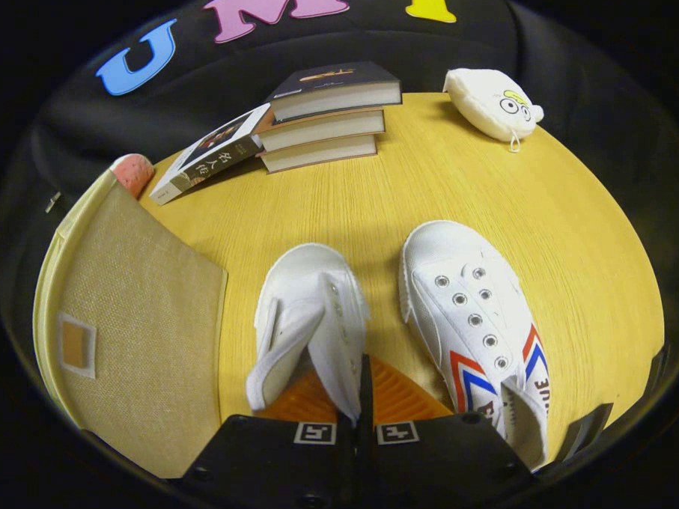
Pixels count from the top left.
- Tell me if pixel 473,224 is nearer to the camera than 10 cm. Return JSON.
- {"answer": false}
